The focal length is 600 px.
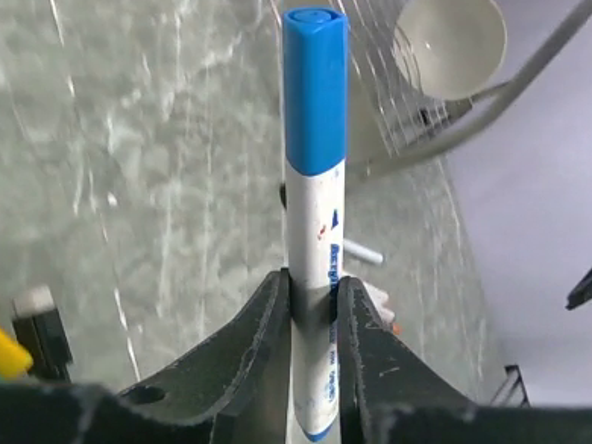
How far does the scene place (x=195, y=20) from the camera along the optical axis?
0.379 metres

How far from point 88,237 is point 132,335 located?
48mm

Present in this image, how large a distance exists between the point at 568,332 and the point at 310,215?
0.748 metres

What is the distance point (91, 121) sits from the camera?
28.7cm

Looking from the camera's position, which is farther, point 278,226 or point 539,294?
point 539,294

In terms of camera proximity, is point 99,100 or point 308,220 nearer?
point 308,220

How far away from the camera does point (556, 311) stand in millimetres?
770

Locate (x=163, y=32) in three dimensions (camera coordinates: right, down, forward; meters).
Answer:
(-0.076, -0.110, 0.350)

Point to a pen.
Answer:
(311, 229)

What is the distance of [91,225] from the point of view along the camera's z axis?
0.272m

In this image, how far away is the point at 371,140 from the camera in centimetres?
38.8

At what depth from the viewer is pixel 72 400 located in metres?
0.036

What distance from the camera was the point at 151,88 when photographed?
0.328 m

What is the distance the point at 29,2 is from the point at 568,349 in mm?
740

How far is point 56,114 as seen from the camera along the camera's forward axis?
271mm

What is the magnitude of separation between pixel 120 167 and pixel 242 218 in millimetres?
93

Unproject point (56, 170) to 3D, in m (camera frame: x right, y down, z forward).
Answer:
(-0.102, -0.022, 0.263)

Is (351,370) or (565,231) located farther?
(565,231)
